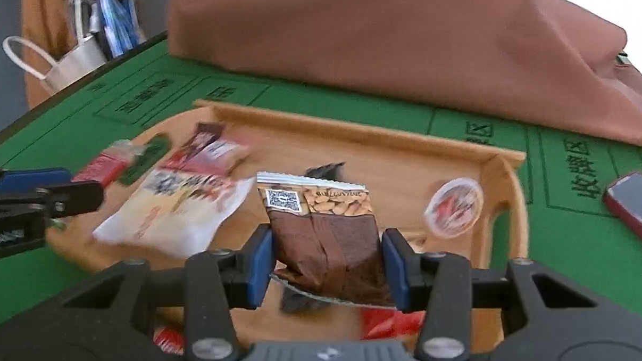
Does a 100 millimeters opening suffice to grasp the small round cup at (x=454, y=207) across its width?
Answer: Yes
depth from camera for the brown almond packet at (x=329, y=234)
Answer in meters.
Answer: The brown almond packet at (x=329, y=234) sits about 0.137 meters away.
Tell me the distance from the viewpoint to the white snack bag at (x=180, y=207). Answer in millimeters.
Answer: Close to 293 millimeters.
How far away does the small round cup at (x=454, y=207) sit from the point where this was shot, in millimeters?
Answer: It's about 291 millimeters away.
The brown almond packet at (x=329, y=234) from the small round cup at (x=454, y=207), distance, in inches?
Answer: The distance is about 7.2 inches.
